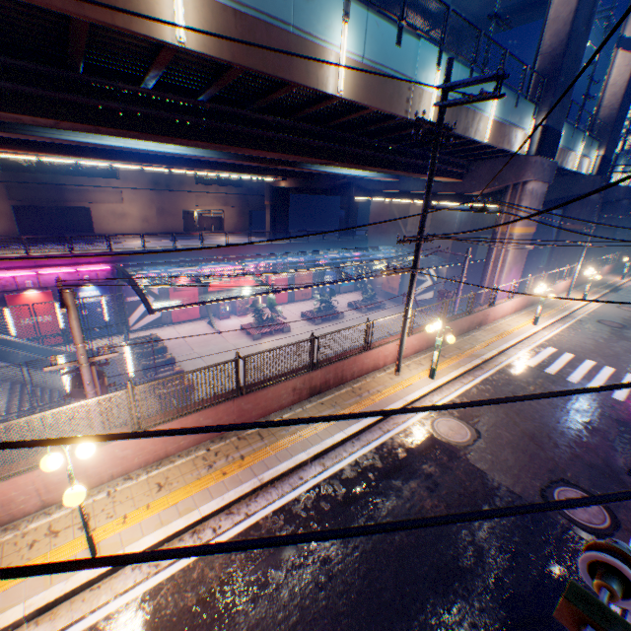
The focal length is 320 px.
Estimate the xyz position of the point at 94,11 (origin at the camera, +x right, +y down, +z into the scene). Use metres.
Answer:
(-4.41, -6.06, 6.29)

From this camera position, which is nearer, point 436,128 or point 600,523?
point 600,523

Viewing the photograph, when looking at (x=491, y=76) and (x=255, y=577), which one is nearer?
(x=255, y=577)

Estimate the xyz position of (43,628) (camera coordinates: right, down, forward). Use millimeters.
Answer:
(-4194, 4833, 4871)

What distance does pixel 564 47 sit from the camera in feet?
56.3

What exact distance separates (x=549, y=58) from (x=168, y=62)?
21.0m

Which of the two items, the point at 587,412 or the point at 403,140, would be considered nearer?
the point at 587,412

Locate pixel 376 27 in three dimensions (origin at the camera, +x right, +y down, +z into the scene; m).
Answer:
(1.97, -9.38, 10.26)

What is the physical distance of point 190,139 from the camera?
36.2ft

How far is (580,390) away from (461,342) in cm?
1434

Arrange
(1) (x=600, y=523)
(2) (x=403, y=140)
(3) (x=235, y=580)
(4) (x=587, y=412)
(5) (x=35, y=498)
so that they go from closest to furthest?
(3) (x=235, y=580) → (5) (x=35, y=498) → (1) (x=600, y=523) → (4) (x=587, y=412) → (2) (x=403, y=140)

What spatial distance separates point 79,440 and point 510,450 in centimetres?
1058

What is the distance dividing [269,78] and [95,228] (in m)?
41.8

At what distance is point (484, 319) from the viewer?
1753cm

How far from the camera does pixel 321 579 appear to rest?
5.73 metres

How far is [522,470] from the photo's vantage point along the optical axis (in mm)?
8359

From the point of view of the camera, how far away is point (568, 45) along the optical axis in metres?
17.2

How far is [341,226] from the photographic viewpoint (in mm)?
52625

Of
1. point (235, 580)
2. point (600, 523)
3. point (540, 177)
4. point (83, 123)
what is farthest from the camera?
point (540, 177)

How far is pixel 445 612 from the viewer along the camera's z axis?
5.36 m

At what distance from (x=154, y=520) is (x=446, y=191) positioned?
2479 centimetres

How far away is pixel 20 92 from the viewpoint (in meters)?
8.07

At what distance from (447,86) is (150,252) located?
9048mm
